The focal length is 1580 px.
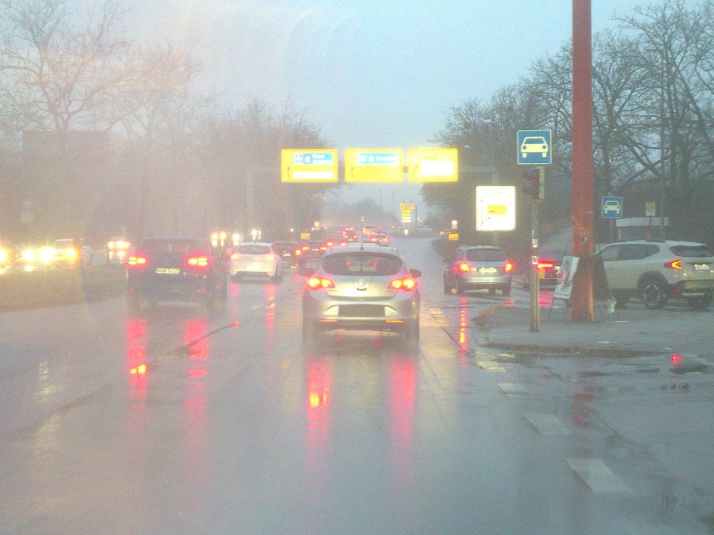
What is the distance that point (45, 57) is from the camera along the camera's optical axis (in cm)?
5918

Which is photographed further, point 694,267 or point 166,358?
point 694,267

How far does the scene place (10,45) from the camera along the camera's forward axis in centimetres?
5898

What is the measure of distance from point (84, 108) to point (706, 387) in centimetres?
2887

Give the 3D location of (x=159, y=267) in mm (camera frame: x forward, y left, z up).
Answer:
(32318, 4045, -4)

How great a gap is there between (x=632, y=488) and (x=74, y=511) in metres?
3.52

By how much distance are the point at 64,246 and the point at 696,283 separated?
4703 cm

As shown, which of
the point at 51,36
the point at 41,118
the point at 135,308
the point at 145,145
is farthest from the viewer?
the point at 145,145

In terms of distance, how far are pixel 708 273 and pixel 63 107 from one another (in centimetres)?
2852

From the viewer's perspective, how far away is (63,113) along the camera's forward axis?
5670 cm

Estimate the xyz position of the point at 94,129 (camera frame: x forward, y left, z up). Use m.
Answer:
(60.95, 10.14, 5.31)

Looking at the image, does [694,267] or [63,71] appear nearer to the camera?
[694,267]

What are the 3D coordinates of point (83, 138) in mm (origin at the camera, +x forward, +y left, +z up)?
(60475, 10465, 4896)

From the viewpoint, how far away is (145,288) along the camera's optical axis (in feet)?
107

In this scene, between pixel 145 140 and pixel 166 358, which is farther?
pixel 145 140

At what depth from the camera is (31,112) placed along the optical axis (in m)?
56.4

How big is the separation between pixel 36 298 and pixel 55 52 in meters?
27.2

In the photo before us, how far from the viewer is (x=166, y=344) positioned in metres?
32.4

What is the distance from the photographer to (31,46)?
59.0 meters

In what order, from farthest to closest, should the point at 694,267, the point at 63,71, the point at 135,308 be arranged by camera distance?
the point at 63,71 → the point at 694,267 → the point at 135,308

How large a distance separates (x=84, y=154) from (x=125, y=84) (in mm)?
3062

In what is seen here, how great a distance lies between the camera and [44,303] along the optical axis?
33397 mm

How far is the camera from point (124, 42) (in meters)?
58.4
